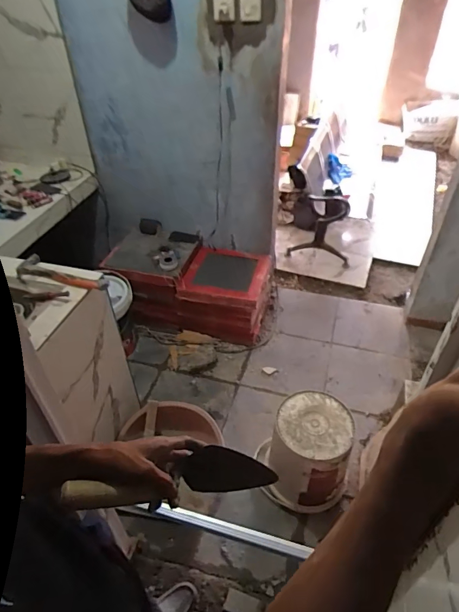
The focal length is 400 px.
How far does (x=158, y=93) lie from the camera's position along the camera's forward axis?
1735 mm

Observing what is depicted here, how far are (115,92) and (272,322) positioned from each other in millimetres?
1343

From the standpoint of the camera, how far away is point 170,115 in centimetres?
180.0

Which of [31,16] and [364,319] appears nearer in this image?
[31,16]

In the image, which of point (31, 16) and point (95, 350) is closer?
point (95, 350)

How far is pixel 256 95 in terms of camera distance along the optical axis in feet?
5.464

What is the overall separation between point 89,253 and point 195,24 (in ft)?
3.834

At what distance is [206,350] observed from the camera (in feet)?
6.518

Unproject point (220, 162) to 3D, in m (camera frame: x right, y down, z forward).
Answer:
(-0.046, -0.689, 1.911)

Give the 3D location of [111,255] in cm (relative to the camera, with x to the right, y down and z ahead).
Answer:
(-59.5, -25.3, 200.6)

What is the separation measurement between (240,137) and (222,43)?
14.98 inches

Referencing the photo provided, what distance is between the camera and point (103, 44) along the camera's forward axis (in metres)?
1.633

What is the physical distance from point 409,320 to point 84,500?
202.3 centimetres

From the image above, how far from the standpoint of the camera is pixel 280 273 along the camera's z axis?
280.5 cm

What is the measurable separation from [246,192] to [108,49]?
0.840 metres

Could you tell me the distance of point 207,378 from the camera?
76.08 inches

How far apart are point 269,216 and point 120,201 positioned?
80.3 centimetres

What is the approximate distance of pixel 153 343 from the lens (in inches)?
81.21

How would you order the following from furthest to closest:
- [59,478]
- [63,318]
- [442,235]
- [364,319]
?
[364,319] > [442,235] > [63,318] > [59,478]

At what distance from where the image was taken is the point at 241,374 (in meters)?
1.925

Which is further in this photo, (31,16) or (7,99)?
(7,99)

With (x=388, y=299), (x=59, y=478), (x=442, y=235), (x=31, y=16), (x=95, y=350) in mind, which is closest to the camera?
(x=59, y=478)

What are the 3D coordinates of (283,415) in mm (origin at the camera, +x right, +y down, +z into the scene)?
(183, 371, 1350)
